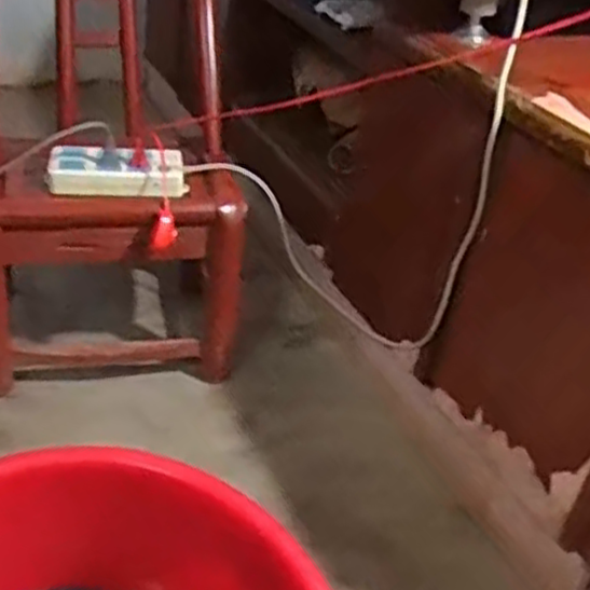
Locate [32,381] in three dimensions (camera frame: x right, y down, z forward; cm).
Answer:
(-39.5, 13.0, 120.2)

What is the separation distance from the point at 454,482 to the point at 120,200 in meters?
0.618

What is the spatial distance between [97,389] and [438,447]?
51.8cm

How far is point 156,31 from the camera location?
211.0cm

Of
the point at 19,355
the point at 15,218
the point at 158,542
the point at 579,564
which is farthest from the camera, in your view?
the point at 19,355

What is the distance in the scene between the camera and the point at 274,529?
0.592 metres

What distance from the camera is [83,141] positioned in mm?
1142

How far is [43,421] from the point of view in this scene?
1.188 meters

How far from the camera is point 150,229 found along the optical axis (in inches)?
43.89

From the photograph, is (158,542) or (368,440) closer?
(158,542)

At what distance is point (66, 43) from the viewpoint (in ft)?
4.303

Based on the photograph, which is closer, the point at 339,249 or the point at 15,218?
the point at 15,218

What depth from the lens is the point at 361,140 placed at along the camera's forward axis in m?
1.341

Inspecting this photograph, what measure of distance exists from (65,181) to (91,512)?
0.552 metres

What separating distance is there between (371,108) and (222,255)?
0.349m

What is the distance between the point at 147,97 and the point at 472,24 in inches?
46.98

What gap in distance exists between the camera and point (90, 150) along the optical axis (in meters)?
1.156

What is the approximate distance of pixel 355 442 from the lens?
4.061 ft

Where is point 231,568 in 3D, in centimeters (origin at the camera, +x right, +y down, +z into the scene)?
(-4.8, 20.7, 61.4)

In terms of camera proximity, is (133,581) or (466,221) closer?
(133,581)

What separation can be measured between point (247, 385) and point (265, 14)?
614mm

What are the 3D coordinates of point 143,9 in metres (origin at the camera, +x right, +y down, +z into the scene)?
(-0.372, -0.704, 1.975)

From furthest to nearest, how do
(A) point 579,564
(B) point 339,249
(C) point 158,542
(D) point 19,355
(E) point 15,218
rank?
(B) point 339,249
(D) point 19,355
(E) point 15,218
(A) point 579,564
(C) point 158,542
